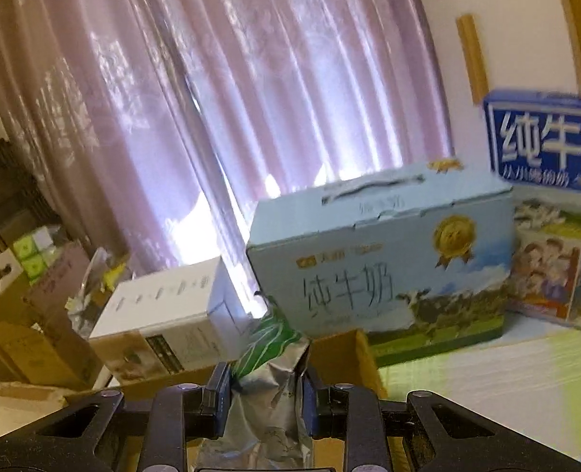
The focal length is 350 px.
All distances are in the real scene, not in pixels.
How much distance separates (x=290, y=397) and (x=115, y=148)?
58.27 inches

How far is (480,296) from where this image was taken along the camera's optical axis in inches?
13.88

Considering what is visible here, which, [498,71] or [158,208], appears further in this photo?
[158,208]

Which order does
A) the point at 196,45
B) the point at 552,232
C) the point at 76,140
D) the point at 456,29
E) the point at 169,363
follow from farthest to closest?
the point at 76,140 → the point at 196,45 → the point at 456,29 → the point at 169,363 → the point at 552,232

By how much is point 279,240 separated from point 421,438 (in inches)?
10.55

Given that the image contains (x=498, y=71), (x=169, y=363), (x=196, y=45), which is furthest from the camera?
(x=196, y=45)

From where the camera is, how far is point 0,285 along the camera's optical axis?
1049 millimetres

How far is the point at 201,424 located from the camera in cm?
9.0

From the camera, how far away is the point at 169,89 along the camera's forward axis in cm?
117.6

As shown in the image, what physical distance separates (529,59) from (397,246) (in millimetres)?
425

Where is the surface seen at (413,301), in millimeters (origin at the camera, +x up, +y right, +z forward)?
(-65, 130, 356)

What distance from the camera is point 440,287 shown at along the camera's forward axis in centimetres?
34.8

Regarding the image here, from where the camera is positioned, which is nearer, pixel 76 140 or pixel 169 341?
pixel 169 341

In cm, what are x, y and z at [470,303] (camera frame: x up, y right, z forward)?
(-6.9, 20.1, 35.7)

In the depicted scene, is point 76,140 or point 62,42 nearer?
point 62,42

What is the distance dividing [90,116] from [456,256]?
1.469m

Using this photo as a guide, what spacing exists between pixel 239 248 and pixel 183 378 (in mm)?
1132

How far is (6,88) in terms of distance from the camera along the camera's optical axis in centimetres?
123.7

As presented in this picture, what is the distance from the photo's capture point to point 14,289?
100.5cm

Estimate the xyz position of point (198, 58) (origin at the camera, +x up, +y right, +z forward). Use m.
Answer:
(0.635, -0.307, 1.125)

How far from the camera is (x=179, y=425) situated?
71 mm

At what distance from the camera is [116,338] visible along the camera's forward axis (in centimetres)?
39.2

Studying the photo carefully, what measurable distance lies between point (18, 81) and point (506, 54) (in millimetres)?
1829
